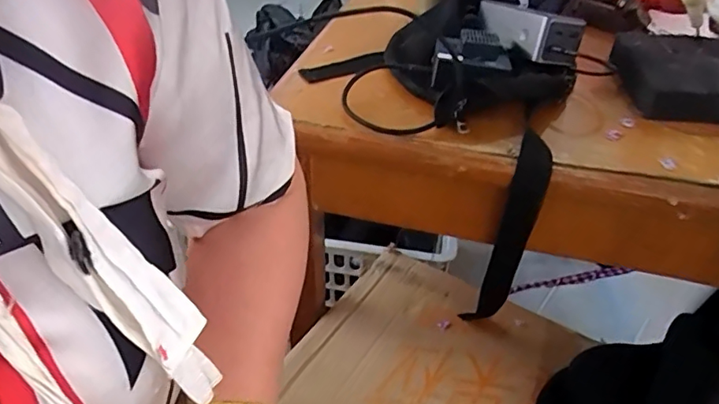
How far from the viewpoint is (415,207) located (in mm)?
535

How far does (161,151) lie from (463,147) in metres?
0.31

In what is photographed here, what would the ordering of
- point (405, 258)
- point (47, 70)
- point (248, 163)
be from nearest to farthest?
point (47, 70) < point (248, 163) < point (405, 258)

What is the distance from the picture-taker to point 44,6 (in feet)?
0.58

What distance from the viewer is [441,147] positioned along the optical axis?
19.60 inches

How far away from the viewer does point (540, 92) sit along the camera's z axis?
1.715 ft

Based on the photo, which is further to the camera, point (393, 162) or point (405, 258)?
point (405, 258)

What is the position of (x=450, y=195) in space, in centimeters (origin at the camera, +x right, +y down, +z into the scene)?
(8.5, -0.6, 51.0)

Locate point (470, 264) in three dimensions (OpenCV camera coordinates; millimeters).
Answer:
(221, 125, 1093)

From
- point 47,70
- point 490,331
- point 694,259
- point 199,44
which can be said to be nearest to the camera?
point 47,70

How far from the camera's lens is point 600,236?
0.51 meters

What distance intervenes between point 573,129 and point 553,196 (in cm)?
7.7

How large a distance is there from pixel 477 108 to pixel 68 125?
395mm

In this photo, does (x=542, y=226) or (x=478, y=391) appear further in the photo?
(x=478, y=391)

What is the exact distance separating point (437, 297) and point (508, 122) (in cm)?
29.4

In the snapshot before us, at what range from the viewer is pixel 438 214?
1.749 ft

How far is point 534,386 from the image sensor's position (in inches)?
24.33

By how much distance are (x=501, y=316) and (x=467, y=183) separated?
27.0cm

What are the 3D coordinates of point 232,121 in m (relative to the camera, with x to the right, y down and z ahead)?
(-0.068, -0.043, 0.294)

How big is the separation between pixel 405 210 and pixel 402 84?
0.13 m

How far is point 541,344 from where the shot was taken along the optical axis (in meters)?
0.67

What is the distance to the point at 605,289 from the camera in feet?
3.15

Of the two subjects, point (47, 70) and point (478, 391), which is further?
point (478, 391)
